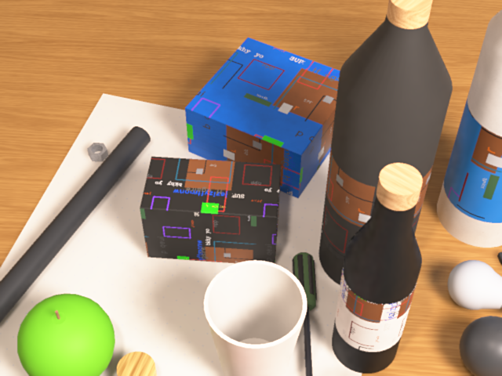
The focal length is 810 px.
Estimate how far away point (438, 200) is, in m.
0.845
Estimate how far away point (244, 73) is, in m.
0.878
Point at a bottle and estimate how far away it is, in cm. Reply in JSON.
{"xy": [383, 122], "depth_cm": 60.4}
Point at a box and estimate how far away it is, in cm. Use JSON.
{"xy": [267, 113], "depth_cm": 83.8}
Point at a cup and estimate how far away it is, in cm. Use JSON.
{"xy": [255, 317], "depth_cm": 71.9}
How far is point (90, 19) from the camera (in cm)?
105.0
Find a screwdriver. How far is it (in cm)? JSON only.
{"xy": [308, 282], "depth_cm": 76.0}
